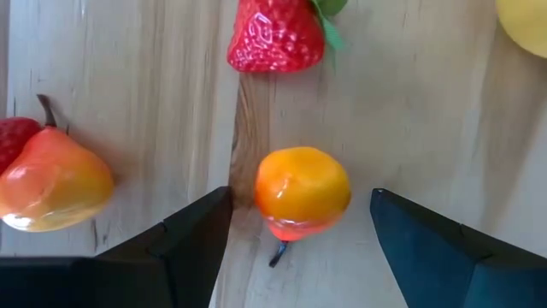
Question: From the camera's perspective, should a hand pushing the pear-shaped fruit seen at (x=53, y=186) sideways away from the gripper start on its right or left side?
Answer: Right.

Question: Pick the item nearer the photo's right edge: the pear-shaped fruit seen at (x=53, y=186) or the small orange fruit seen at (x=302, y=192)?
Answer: The small orange fruit.

